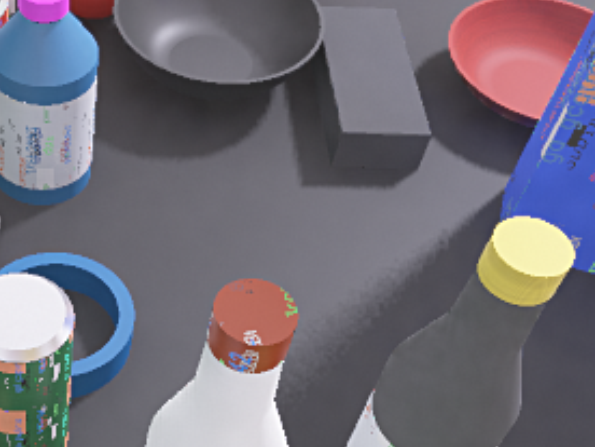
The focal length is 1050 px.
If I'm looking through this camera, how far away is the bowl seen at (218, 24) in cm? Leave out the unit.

85.7

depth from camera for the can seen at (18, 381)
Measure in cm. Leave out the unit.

46.9

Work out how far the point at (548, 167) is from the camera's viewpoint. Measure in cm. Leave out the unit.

70.0

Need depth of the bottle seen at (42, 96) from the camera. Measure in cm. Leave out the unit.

63.3

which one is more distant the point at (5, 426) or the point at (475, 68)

point at (475, 68)

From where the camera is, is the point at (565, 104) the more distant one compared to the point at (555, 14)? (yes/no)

No

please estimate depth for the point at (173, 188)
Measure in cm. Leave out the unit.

73.4

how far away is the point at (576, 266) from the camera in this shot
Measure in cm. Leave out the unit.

75.1

